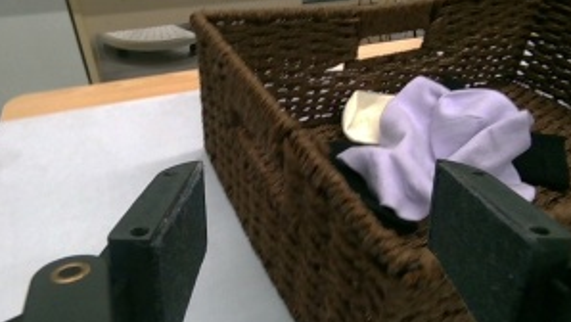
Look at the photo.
Point to a lilac cloth. Answer None if you can't see it.
=> 445,133
Please tell me the depth of the surface at 33,263 as seen from the camera.
=> It's about 26.1 cm away.
